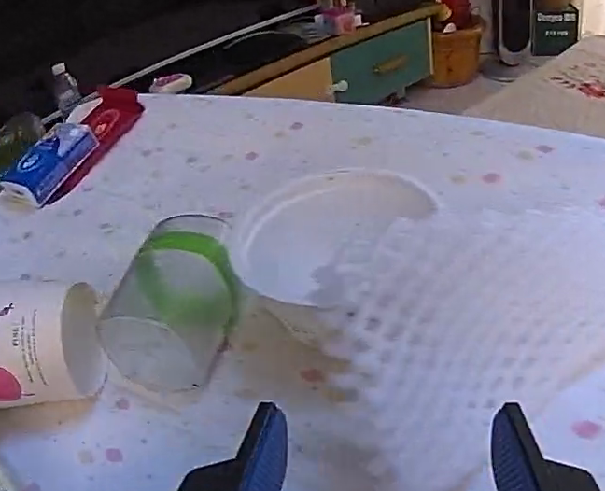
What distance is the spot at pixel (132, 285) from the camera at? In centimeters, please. 24.8 centimeters
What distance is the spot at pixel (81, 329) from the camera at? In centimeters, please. 24.7 centimeters
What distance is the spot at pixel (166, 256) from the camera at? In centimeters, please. 25.5 centimeters
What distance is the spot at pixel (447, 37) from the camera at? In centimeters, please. 210.2 centimeters
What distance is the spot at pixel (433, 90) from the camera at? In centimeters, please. 214.8 centimeters
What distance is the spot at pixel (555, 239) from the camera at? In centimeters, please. 21.2 centimeters
